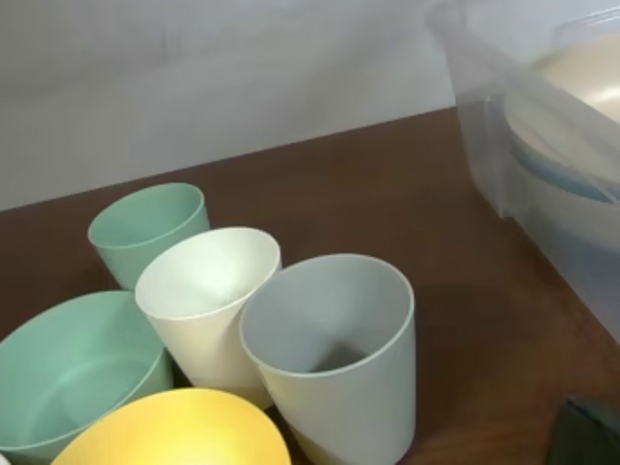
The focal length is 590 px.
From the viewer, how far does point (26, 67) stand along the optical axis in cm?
58.1

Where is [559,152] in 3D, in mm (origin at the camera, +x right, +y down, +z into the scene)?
(122, -39, 295)

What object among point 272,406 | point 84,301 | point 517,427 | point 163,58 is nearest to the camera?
point 517,427

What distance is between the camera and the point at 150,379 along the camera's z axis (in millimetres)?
292

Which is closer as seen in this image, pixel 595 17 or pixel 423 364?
pixel 423 364

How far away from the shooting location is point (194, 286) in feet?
1.077

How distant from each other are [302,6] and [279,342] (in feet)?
1.265

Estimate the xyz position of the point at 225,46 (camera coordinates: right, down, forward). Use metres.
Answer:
(-0.085, -0.184, 0.574)

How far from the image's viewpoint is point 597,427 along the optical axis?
0.279 ft

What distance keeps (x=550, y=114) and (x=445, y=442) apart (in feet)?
0.521

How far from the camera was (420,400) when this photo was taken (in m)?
0.306

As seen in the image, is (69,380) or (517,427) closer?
(517,427)

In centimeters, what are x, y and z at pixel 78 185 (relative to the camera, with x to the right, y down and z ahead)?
(-26.3, -5.3, 65.0)

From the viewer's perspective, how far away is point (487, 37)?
435 mm

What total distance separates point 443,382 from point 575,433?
227mm

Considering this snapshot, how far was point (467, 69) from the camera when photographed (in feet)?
1.261

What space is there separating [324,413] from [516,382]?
0.383 feet

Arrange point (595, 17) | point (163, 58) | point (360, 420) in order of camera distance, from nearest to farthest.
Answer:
point (360, 420) < point (595, 17) < point (163, 58)

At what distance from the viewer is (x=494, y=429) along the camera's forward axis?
0.282 m

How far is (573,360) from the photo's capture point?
0.305 m

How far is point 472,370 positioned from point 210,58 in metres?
0.406

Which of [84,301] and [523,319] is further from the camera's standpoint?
[84,301]

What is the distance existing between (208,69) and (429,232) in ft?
0.966
